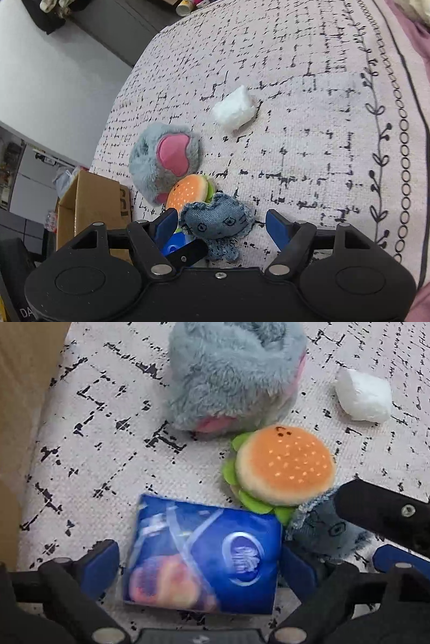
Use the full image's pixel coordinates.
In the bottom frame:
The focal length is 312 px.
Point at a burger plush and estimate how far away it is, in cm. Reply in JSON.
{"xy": [285, 467], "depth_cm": 15.4}
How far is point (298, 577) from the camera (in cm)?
11.1
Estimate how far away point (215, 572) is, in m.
0.13
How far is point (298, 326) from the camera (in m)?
0.16
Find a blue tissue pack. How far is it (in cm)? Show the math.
Pixel: (203, 554)
Endpoints: (194, 611), (212, 505)
Span in pixels = √((212 - 194)² + (611 - 505)²) = 108 px
Physical span ≈ 5.0 cm
Depth = focal length · physical span / span in pixels = 312 · 5.0 / 108 = 14.4 cm
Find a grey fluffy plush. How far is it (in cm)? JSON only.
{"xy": [237, 361], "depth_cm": 14.8}
